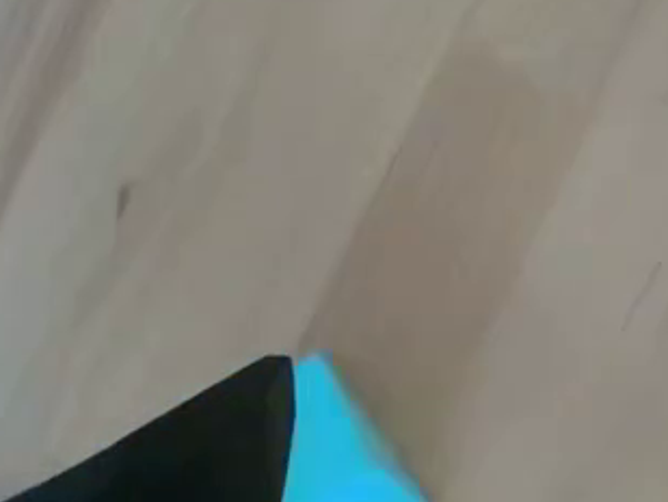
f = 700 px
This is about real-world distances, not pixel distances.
Distance (the spot at (72, 22), the spot at (154, 466)): 7.0 inches
Distance (the spot at (478, 115), the spot at (35, 187)): 5.2 inches
Distance (the spot at (165, 498), the spot at (593, 113)): 6.9 inches
deeper object, the spot at (165, 498) vs the spot at (593, 113): the spot at (593, 113)
farther from viewpoint the spot at (478, 115) vs the spot at (154, 466): the spot at (478, 115)
the spot at (3, 226) camera range: 8.5 inches
the spot at (72, 22) camera range: 8.5 inches
sensor-to-spot at (35, 187) distance: 8.5 inches
